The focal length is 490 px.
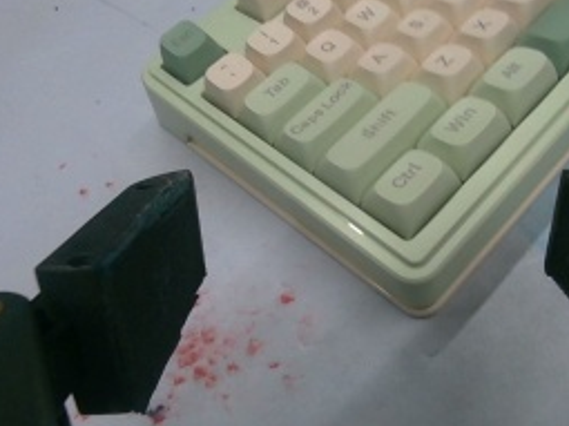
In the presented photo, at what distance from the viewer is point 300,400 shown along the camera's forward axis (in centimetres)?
13.2

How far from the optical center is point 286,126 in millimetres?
149

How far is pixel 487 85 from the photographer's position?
134 millimetres

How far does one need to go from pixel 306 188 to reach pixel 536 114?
6.9 cm

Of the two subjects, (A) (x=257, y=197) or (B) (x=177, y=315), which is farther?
(A) (x=257, y=197)

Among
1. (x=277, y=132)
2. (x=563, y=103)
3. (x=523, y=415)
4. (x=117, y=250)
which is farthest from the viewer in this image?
(x=277, y=132)

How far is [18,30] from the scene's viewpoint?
0.321 metres

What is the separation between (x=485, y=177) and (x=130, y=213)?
0.089m

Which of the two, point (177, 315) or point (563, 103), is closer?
point (177, 315)

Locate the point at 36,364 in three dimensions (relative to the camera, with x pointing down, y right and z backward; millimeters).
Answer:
(19, -31, -65)

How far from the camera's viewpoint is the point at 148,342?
8.4 centimetres

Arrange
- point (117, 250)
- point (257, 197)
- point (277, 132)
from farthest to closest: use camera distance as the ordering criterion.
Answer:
point (257, 197) → point (277, 132) → point (117, 250)

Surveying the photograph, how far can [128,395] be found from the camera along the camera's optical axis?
7.9 centimetres

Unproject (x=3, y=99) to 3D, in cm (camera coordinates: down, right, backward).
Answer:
(-6.0, -14.6, -27.9)

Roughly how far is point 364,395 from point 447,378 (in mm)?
23

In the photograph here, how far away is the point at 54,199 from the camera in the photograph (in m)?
0.217

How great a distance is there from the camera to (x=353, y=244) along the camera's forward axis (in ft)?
0.427

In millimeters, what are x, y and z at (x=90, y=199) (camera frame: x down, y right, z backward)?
(-5, -78, -210)

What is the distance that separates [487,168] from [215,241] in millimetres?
95

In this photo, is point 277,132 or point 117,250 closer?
point 117,250

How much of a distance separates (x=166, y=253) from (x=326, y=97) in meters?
0.081

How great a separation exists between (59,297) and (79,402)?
0.018 m

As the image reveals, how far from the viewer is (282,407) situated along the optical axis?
0.133 metres
